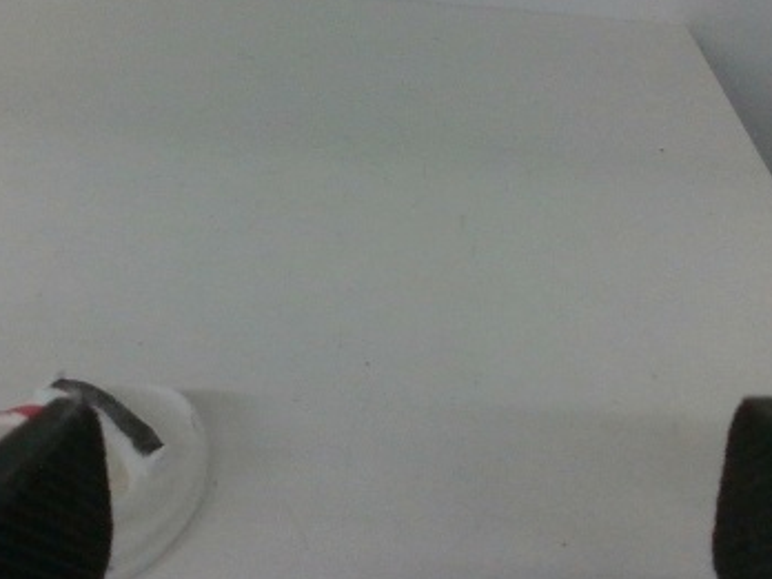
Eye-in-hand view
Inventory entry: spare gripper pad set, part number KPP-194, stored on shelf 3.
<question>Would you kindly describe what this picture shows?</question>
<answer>A mostly bare, pale surface is seen between two dark gripper fingers, with a rounded white object bearing a dark strip and a bit of red partly hidden at the lower left.</answer>
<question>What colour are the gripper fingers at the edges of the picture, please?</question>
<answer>Black</answer>
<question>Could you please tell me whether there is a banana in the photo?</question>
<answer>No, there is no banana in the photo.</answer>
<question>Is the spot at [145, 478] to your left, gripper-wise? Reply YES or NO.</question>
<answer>YES</answer>
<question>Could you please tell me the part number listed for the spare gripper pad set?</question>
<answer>The part number is KPP-194.</answer>
